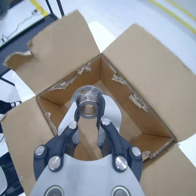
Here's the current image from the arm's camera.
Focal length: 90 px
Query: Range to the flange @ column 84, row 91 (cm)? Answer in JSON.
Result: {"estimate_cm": 12.6}
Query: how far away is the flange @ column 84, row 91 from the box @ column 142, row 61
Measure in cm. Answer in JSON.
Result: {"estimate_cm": 20.8}
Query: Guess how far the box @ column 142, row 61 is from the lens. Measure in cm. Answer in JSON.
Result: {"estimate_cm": 24.8}
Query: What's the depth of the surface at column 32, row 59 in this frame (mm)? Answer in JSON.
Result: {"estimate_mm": 221}
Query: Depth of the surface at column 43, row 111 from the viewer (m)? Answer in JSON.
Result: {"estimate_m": 0.239}
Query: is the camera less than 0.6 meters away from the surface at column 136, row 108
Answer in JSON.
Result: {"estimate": true}
